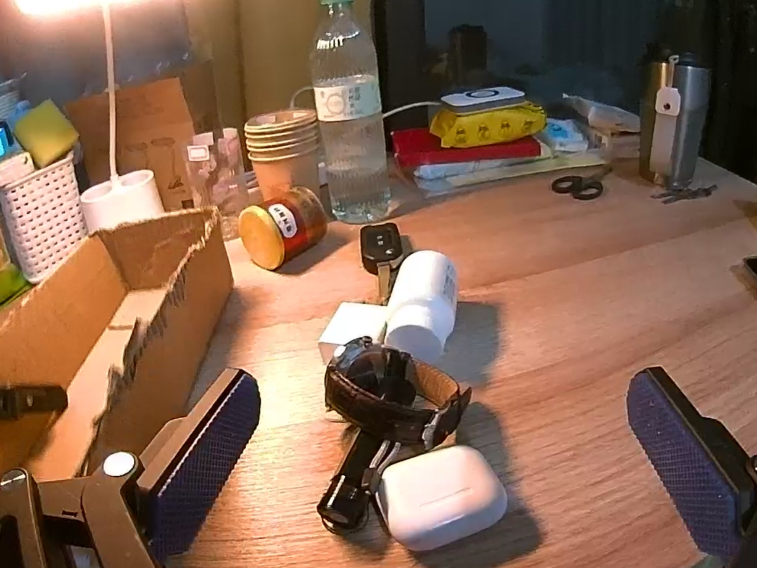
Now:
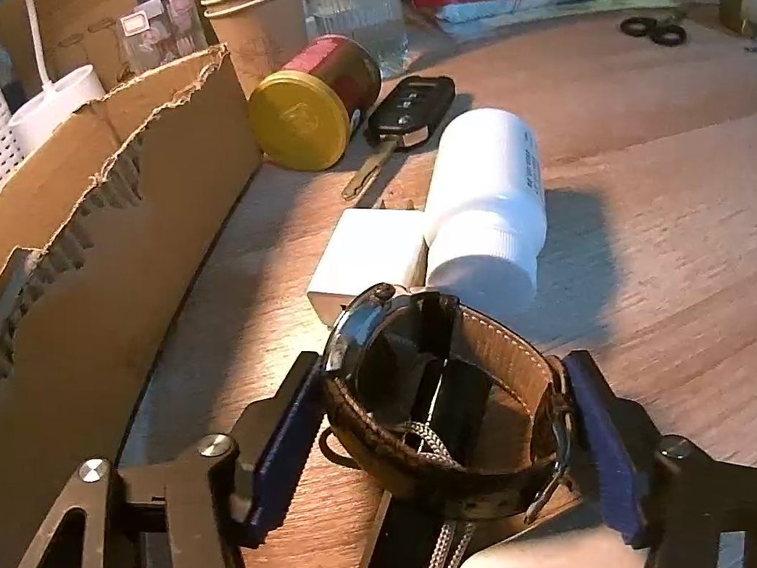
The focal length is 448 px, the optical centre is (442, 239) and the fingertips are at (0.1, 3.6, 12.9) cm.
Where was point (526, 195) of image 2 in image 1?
[443, 300]
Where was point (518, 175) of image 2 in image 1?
[439, 288]
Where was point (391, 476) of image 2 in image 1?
[361, 414]
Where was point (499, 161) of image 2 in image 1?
[428, 280]
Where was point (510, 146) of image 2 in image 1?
[436, 273]
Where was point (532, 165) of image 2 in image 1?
[449, 284]
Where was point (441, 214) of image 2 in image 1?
[394, 307]
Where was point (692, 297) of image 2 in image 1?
[544, 362]
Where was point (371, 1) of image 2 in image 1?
[366, 165]
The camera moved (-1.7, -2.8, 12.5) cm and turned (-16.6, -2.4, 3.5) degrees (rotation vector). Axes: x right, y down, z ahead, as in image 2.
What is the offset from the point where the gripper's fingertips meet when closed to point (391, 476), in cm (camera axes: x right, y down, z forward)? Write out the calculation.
Match in image 1: (361, 414)
Lens distortion: significant, but it mostly cancels in the depth
Without the rotation = (361, 414) rotated by (16.6, 2.4, -3.5) degrees = (391, 279)
Parallax in y = 279 - 476 = -197 px
Pixels from centre = 279 - 239 = 40 px
Depth = (focal length * move down - pixels from centre * move ahead) / parallax = (448 * (-2.8) - 40 * 12.5) / (-197) = (-1254.4 - 500) / (-197) = -1754.4 / (-197) = 8.9 cm
Right of the camera ≈ -1.1 cm
Down from the camera ≈ 5.2 cm
From the fingertips = (right, down, depth) - fingertips = (-1.1, 5.2, 8.9) - (0.1, 3.6, 12.9) = (-1.2, 1.6, -4.0) cm
Between the fingers? maybe
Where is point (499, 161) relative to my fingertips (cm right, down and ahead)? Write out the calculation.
Match in image 1: (428, 280)
Lens distortion: small
Without the rotation = (428, 280) rotated by (16.6, 2.4, -3.5) degrees = (445, 149)
Parallax in x = 445 - 499 = -54 px
Pixels from centre = 445 - 442 = 3 px
Depth = (focal length * move right - pixels from centre * move ahead) / parallax = (448 * (-1.7) - 3 * 12.5) / (-54) = (-761.6 - 37.5) / (-54) = -799.1 / (-54) = 14.8 cm
Right of the camera = (x - centre x) * depth / focal length = (499 - 442) * 14.8 / 448 = 1.9 cm
Down from the camera = (y - centre y) * depth / focal length = (161 - 239) * 14.8 / 448 = -2.6 cm
From the fingertips = (right, down, depth) - fingertips = (1.9, -2.6, 14.8) - (0.1, 3.6, 12.9) = (1.8, -6.2, 1.9) cm
Between the fingers? no
